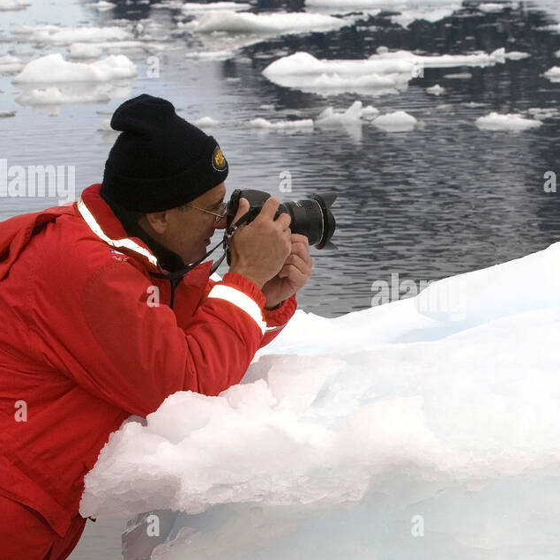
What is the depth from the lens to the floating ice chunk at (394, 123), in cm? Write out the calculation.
Opposite edges: (370, 124), (416, 120)
True size across the line of sight ≈ 32.1 cm
Apparent size = √((416 − 370)² + (124 − 120)²) = 46 px
Focal length ≈ 1330 px
Depth = focal length × true size ÷ apparent size = 1330 × 32.1 ÷ 46 = 928.1 cm
